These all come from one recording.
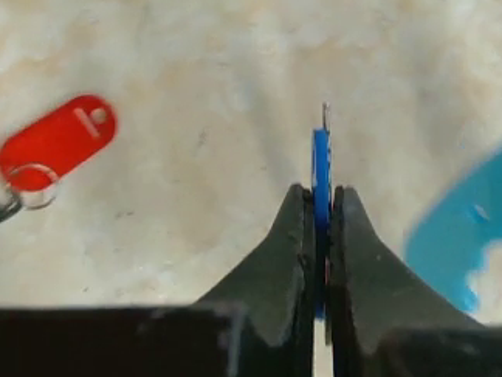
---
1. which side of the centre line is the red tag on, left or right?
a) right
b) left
b) left
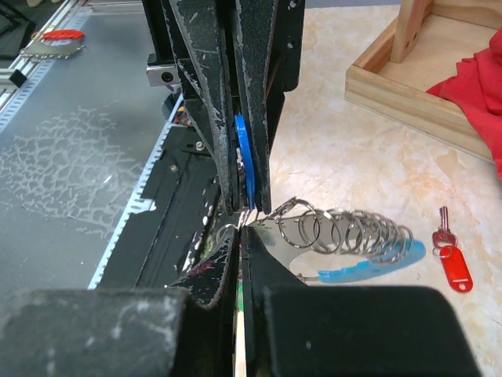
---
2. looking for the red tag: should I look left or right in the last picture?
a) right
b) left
a) right
